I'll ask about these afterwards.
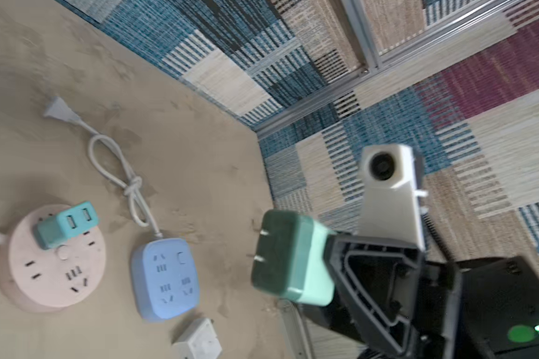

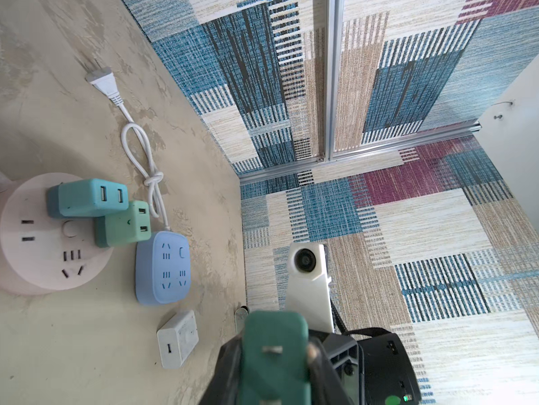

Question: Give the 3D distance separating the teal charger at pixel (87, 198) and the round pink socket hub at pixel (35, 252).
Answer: 5.5 cm

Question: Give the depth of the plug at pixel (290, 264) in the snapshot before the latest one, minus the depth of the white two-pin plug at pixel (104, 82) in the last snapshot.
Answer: -14.2 cm

